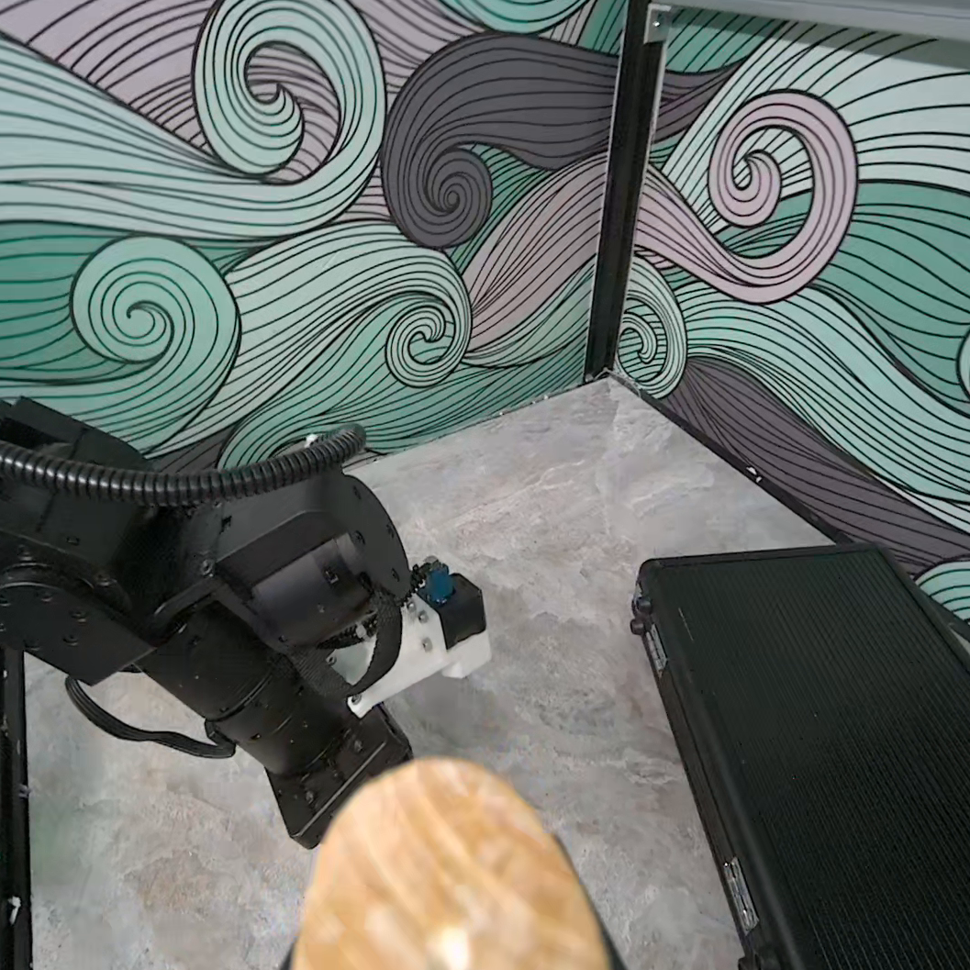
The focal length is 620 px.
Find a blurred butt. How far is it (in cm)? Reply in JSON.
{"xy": [450, 926], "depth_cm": 7.1}
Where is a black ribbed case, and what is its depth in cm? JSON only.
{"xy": [881, 784], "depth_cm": 38.6}
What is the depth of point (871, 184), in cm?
53.8
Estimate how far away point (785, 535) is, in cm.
63.7
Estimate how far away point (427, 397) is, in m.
0.778
